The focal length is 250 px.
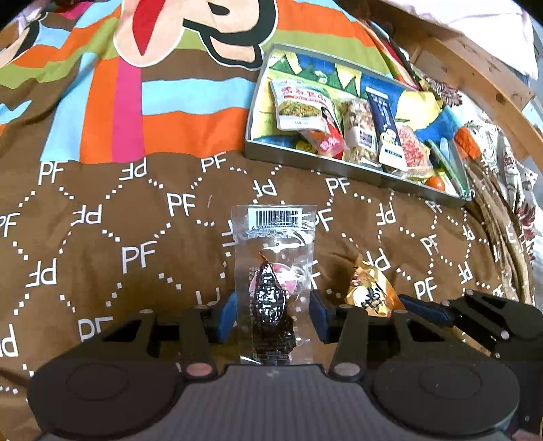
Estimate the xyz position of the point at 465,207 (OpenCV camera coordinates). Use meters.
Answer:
(0.319, -0.047, 0.330)

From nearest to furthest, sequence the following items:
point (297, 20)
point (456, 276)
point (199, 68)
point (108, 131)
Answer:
point (108, 131) → point (456, 276) → point (199, 68) → point (297, 20)

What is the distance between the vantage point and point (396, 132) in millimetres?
318

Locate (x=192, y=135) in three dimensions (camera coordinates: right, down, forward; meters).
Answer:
(-0.102, -0.126, 0.285)

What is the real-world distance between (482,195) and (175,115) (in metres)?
0.478

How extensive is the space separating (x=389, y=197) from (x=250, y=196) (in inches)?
7.14

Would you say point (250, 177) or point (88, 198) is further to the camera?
point (250, 177)

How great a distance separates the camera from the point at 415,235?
11.08 inches

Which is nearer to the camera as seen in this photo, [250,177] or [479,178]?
[250,177]

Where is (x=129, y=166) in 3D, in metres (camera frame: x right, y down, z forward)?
(-0.158, -0.076, 0.234)

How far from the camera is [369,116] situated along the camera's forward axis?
0.324 meters

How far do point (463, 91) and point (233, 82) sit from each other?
584mm

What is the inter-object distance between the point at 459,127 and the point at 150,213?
0.545 m

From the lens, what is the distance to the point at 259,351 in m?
0.149

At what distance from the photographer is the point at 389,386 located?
0.161ft

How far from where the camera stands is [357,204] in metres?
0.288

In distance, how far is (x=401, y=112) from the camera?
39.7 cm

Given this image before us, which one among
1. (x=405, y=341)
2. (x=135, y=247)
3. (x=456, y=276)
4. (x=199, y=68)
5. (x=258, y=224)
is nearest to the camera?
(x=405, y=341)

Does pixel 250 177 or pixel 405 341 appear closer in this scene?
pixel 405 341

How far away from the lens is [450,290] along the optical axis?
0.797 feet

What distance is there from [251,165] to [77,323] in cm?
24.6

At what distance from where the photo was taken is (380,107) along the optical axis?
336mm

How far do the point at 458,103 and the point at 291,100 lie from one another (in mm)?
411
